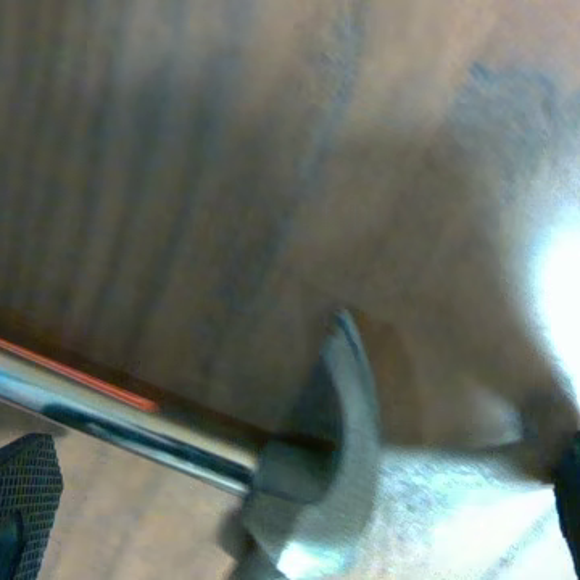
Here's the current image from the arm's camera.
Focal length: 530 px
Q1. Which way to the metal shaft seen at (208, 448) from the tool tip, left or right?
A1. left

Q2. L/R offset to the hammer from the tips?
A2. right by 0.1 inches

